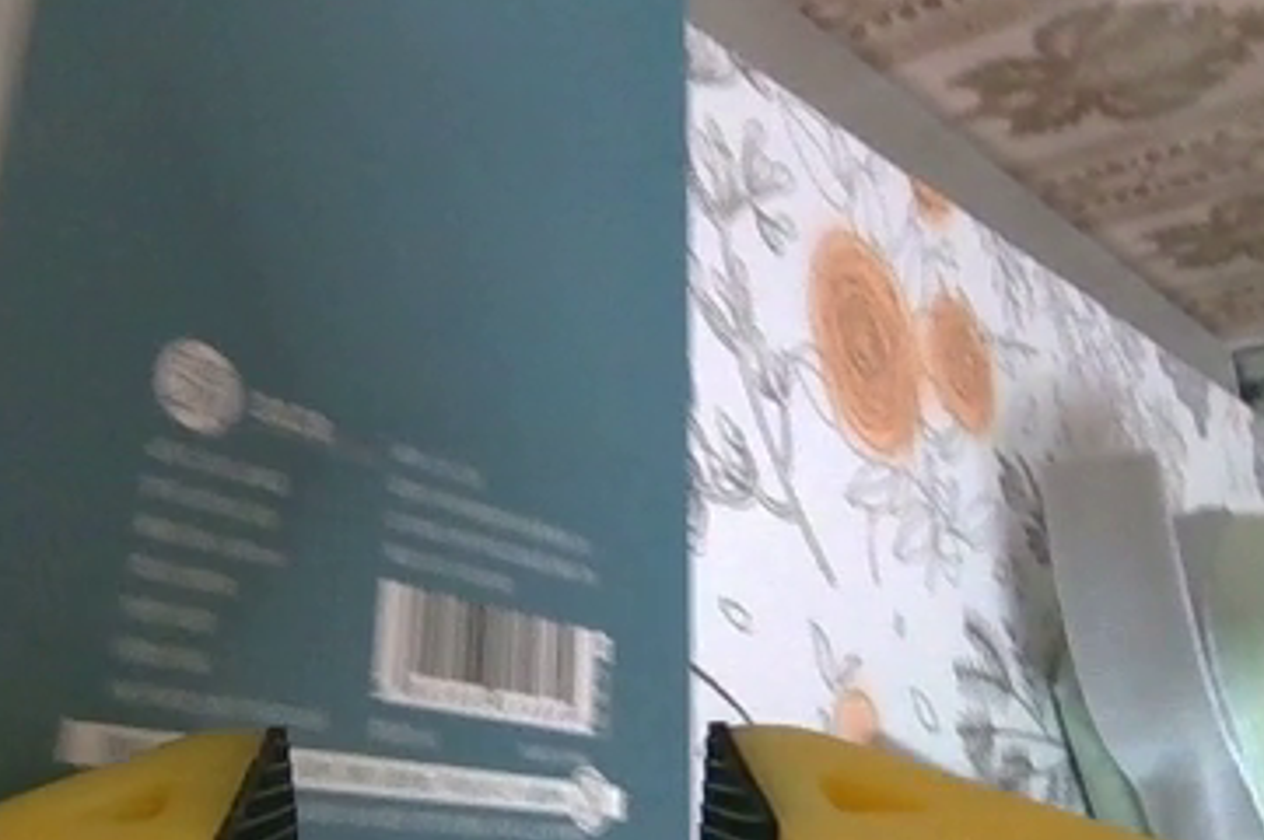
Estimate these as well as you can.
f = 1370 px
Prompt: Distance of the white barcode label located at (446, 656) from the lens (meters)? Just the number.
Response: 0.122

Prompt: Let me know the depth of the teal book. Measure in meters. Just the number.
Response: 0.117

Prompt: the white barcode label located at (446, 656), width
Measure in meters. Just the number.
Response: 0.010

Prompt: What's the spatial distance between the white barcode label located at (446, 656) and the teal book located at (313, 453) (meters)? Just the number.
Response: 0.023

